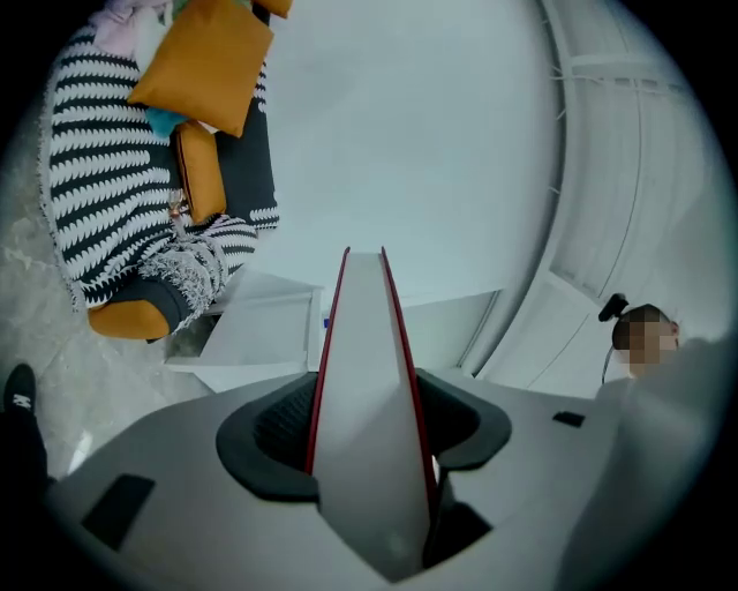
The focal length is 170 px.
**What's the camera's distance to the spot at pixel <521, 216>?**
Depth: 987mm.

**Which of these two is further from the camera: the spot at pixel <434, 253>, the spot at pixel <452, 283>?**
The spot at pixel <452, 283>, by depth.

**How far into the scene is the spot at pixel <521, 300>, counting from the camera?**
Estimated at 1550mm.

**Which is further into the scene, the spot at pixel <331, 237> or the spot at pixel <420, 276>?**
I'd go with the spot at pixel <420, 276>.

